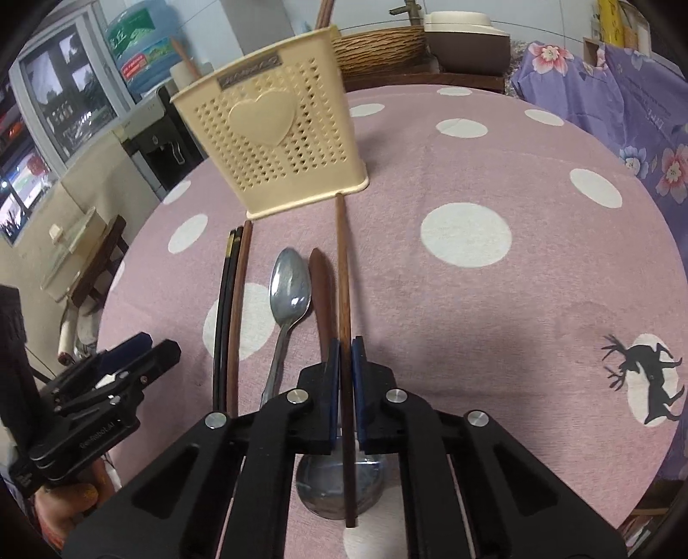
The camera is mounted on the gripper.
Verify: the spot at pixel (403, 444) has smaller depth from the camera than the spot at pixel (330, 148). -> Yes
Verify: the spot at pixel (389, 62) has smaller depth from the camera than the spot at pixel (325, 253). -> No
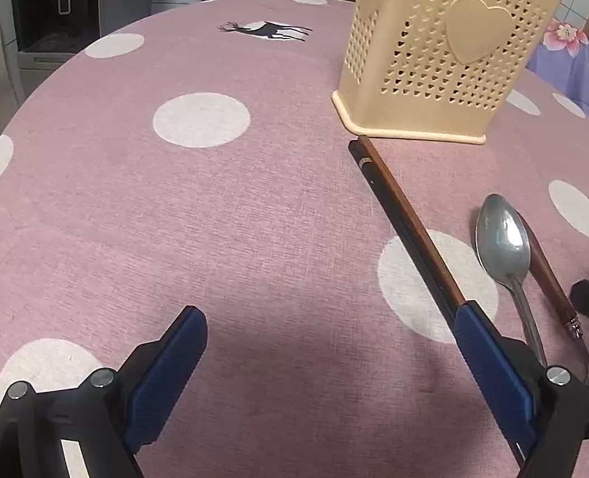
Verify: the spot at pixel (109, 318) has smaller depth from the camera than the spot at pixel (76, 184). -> Yes
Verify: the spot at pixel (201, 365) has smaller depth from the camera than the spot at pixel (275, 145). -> Yes
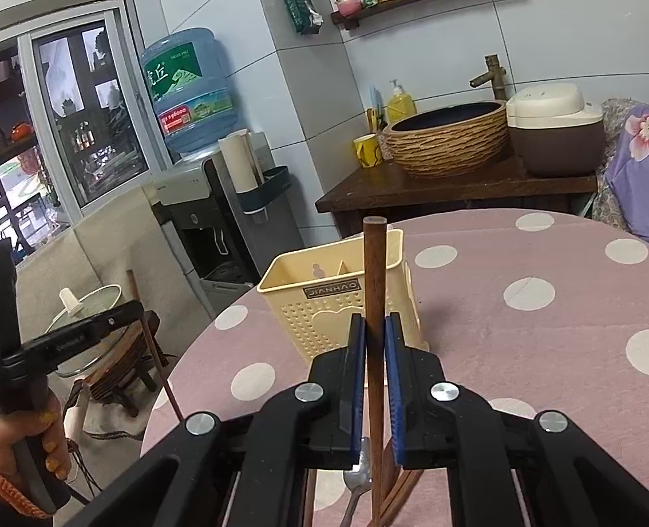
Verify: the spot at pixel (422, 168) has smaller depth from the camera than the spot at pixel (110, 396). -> No
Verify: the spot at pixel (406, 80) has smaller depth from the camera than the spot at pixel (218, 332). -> No
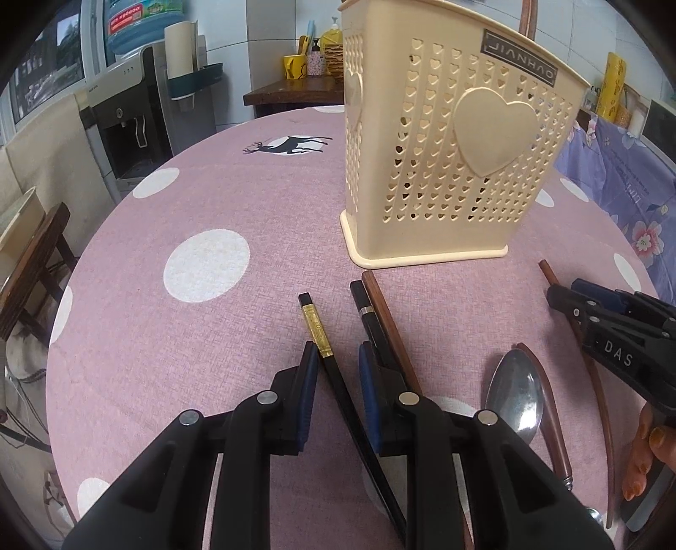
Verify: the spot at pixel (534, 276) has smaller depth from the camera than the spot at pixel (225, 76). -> Yes
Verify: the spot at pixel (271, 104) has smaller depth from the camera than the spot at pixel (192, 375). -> No
